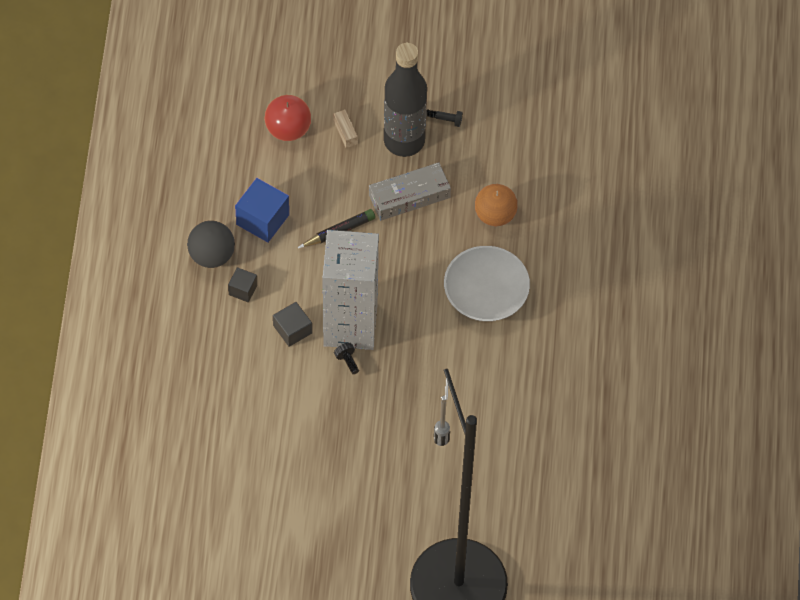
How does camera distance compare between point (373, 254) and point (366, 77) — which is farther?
point (366, 77)

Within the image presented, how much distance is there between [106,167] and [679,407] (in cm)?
88.8

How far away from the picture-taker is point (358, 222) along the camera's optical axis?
454.0 cm

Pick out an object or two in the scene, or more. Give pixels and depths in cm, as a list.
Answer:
- bolt (347,356): 443.2 cm
- marker (342,227): 453.4 cm

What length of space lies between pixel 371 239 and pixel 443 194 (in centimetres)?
27.4

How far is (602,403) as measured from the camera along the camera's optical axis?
4425 millimetres

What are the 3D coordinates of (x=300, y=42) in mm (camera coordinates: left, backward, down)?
(145, -4698, -377)

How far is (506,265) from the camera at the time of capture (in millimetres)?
4512

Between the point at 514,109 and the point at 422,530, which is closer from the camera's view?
the point at 422,530

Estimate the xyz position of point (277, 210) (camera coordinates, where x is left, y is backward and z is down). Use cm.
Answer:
(17.2, -450.0, -12.5)

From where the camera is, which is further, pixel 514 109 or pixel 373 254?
pixel 514 109

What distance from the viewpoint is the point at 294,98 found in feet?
15.043

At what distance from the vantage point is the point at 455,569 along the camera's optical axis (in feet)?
13.904

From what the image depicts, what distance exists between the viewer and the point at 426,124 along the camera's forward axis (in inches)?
182.46

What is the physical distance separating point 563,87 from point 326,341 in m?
0.546

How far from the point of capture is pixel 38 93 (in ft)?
18.239

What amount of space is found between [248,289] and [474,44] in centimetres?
53.5

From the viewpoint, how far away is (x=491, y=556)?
14.102ft
